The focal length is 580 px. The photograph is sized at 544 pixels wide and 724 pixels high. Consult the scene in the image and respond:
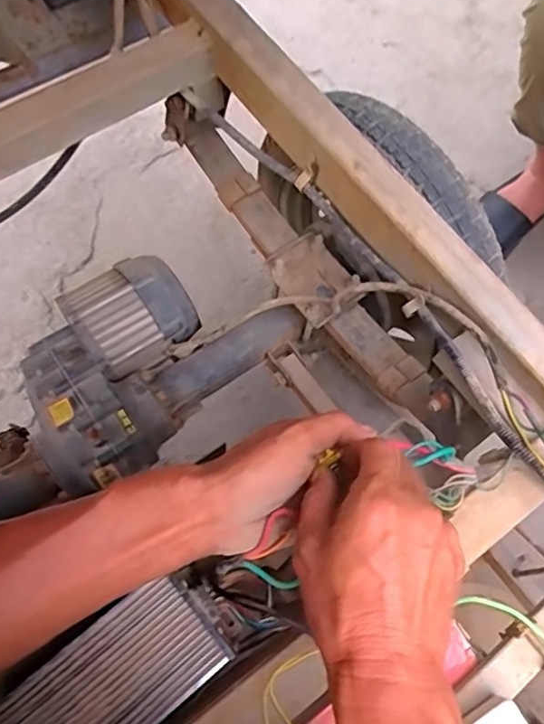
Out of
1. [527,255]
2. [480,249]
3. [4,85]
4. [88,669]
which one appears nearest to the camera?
[88,669]

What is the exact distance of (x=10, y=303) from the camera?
3.475 feet

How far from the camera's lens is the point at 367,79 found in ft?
4.039

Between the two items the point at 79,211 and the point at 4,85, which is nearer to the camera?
the point at 4,85

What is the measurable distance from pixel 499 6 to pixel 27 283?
3.704 feet

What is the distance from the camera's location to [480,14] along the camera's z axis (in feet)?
4.177

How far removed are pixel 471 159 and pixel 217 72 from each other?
0.679 metres

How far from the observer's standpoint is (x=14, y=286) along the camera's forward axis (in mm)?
1064

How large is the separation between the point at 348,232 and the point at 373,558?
36.4 centimetres

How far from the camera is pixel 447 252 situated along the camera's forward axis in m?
0.504

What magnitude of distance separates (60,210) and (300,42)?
628 mm

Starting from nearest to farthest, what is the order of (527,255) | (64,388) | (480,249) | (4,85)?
(480,249), (64,388), (4,85), (527,255)

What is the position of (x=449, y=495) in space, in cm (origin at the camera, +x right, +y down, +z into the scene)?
(13.6, 10.3, 43.3)

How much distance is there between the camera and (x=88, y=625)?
40.4cm

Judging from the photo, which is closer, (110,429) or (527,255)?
(110,429)

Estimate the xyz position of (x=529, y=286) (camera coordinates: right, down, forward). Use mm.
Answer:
(459, -132, 1017)

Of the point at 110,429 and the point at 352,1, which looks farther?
the point at 352,1

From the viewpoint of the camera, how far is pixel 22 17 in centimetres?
74.4

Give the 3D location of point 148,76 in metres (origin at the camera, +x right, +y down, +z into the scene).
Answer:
(-0.125, -0.290, 0.611)

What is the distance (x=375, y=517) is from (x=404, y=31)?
1290 mm

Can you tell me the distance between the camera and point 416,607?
11.15 inches

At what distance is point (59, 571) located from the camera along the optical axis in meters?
0.347

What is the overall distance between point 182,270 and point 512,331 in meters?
0.724
